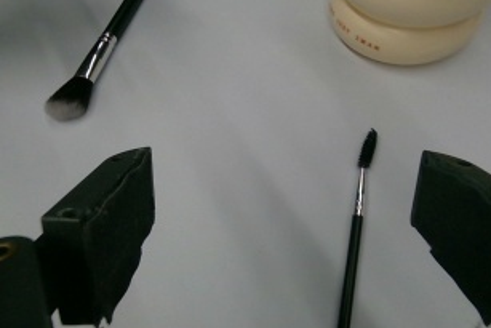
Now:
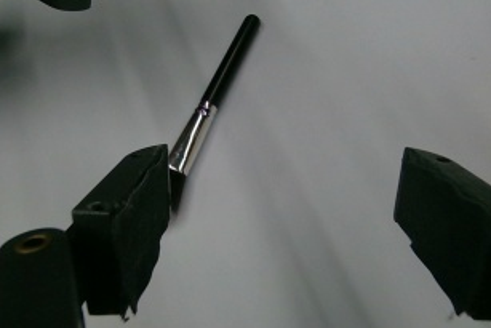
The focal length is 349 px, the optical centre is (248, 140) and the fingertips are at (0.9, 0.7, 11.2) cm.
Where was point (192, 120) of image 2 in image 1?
[96, 45]
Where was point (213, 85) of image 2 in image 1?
[112, 22]
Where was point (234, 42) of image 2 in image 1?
out of view
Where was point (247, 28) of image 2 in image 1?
out of view
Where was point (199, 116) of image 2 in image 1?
[101, 42]
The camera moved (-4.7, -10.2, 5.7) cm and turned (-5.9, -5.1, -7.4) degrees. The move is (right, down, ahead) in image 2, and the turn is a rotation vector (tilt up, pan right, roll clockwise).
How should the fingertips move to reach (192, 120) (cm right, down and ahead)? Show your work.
In image 1: (96, 45)
Lens distortion: small
Corrected for the turn = (96, 45) rotated by (5.9, 5.1, 7.4) degrees = (143, -8)
Disparity in y = -8 − 120 = -128 px
Pixels from centre = -8 − 140 = -148 px
Depth = (focal length × move down − pixels from centre × move ahead) ÷ disparity = (349 × (-10.2) − (-148) × 5.7) ÷ (-128) = (-3559.8 − (-843.6)) ÷ (-128) = -2716.2 ÷ (-128) = 21.2 cm
Right of the camera = (x − centre x) × depth ÷ focal length = (192 − 248) × 21.2 ÷ 349 = -3.4 cm
Down from the camera = (y − centre y) × depth ÷ focal length = (120 − 140) × 21.2 ÷ 349 = -1.2 cm
From the fingertips = (right, down, depth) − fingertips = (-3.4, -1.2, 21.2) − (0.9, 0.7, 11.2) = (-4.3, -1.9, 10.0) cm
If I closed now, would that point be between the fingertips? no
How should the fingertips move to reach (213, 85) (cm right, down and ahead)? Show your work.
In image 1: (112, 22)
Lens distortion: small
Corrected for the turn = (112, 22) rotated by (5.9, 5.1, 7.4) degrees = (160, -31)
Disparity in y = -31 − 85 = -116 px
Pixels from centre = -31 − 140 = -171 px
Depth = (focal length × move down − pixels from centre × move ahead) ÷ disparity = (349 × (-10.2) − (-171) × 5.7) ÷ (-116) = (-3559.8 − (-974.7)) ÷ (-116) = -2585.1 ÷ (-116) = 22.3 cm
Right of the camera = (x − centre x) × depth ÷ focal length = (213 − 248) × 22.3 ÷ 349 = -2.2 cm
Down from the camera = (y − centre y) × depth ÷ focal length = (85 − 140) × 22.3 ÷ 349 = -3.5 cm
From the fingertips = (right, down, depth) − fingertips = (-2.2, -3.5, 22.3) − (0.9, 0.7, 11.2) = (-3.1, -4.2, 11.1) cm
If I closed now, would that point be between the fingertips? no
